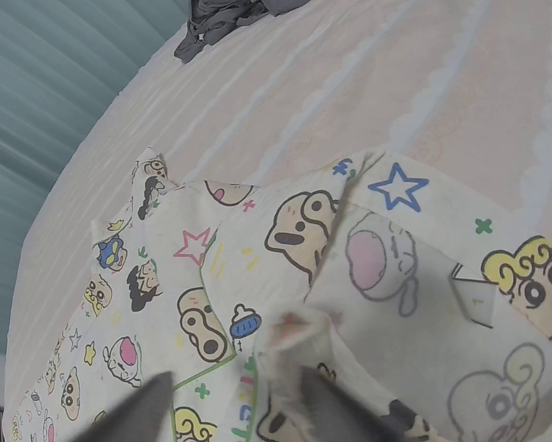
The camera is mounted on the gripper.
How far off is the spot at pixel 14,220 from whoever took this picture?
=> ~961 mm
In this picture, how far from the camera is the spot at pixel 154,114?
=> ~403 mm
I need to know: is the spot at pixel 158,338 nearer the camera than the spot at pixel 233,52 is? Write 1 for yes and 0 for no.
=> 1
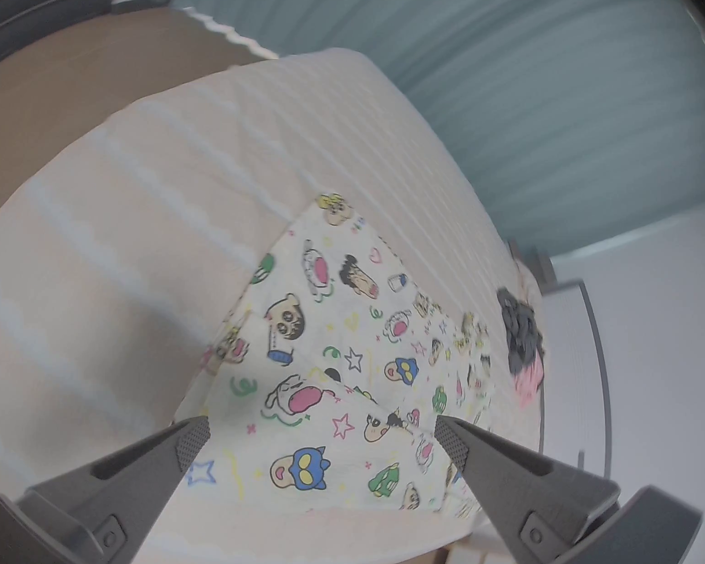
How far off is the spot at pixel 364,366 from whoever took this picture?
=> ~249 mm
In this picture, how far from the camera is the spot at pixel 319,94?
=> ~410 mm
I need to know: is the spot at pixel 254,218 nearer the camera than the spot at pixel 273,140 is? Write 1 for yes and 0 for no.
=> 1
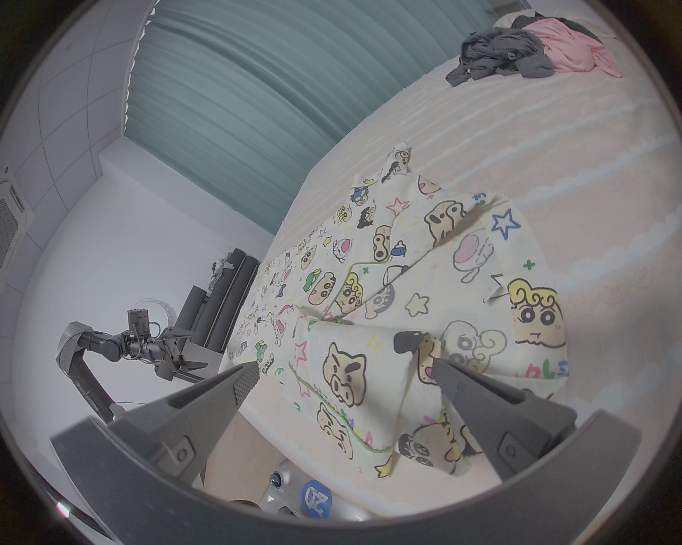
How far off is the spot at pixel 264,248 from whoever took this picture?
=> ~2411 mm
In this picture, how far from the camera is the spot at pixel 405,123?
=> ~398 mm
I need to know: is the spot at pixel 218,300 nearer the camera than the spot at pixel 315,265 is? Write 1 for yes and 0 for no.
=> 0
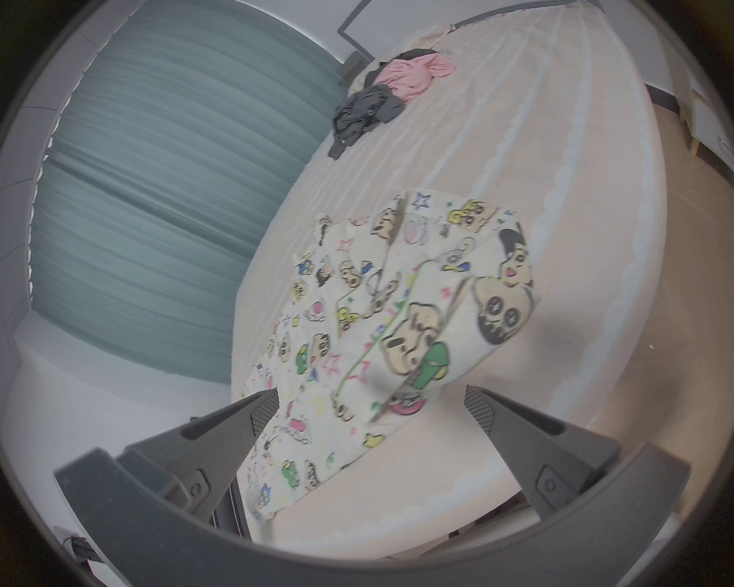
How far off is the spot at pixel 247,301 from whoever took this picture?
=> ~847 mm
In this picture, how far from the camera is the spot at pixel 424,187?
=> ~232 mm
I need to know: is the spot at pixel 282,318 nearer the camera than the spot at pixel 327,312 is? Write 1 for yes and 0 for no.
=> 0
